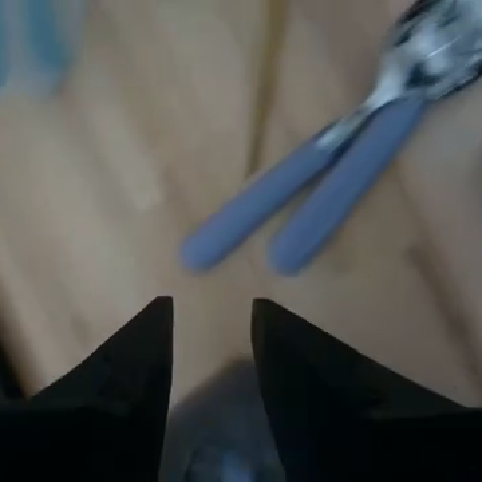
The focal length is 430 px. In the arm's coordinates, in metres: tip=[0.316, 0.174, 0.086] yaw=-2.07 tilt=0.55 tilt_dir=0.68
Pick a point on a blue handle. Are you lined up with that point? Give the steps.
Blue handle: pixel (319, 218)
Where the gripper would land: (309, 261)
Offset right in the picture ≈ 0.005 m
Offset up in the picture ≈ 0.019 m
Picture right, in the arm's axes = (cos(yaw), sin(yaw)) = (cos(-2.07), sin(-2.07)) = (-0.479, -0.878)
Picture up, in the arm's axes = (-sin(yaw), cos(yaw)) = (0.878, -0.479)
Move = offset right × picture right + offset up × picture up = 0.005 × (-0.479, -0.878) + 0.019 × (0.878, -0.479) = (0.014, -0.013) m
Target = tip + move = (0.316, 0.174) + (0.014, -0.013) = (0.330, 0.161) m
Distance to move = √(0.014² + (-0.013)²) = 0.019 m
Lined up (within 0.02 m)? 0.019 < 0.02, so yes
